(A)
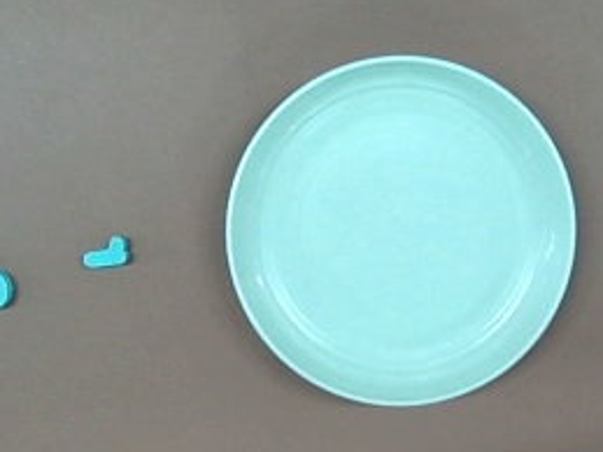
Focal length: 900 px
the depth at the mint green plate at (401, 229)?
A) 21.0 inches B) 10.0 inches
A
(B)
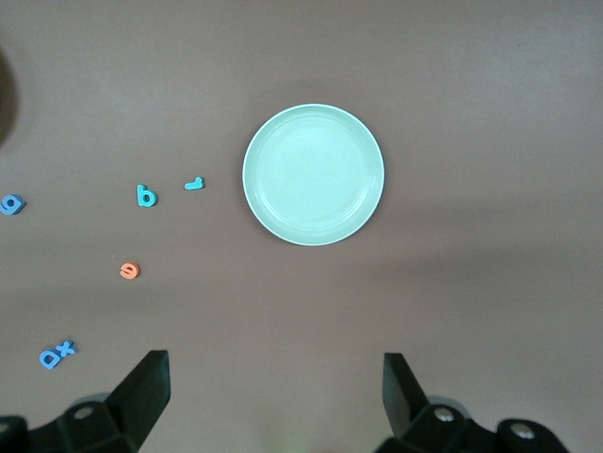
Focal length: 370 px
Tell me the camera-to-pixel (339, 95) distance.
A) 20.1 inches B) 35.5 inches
A
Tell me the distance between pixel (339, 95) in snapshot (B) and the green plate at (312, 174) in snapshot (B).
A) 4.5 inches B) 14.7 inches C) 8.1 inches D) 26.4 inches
A
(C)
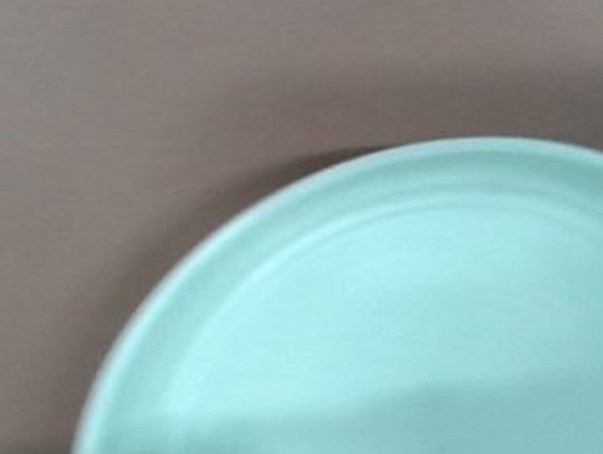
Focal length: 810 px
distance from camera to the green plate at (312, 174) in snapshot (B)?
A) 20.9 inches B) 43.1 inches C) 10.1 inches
A
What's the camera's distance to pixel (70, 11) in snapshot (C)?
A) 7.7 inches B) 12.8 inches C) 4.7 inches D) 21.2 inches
A
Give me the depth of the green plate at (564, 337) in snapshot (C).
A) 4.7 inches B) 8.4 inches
B
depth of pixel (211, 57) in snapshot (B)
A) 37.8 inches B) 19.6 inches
B
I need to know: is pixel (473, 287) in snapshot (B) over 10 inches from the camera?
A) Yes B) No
A
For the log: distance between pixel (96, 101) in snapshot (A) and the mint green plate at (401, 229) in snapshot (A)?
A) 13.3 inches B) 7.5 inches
B
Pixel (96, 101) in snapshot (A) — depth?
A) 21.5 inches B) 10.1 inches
A
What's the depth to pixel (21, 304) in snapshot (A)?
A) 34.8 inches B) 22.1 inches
B
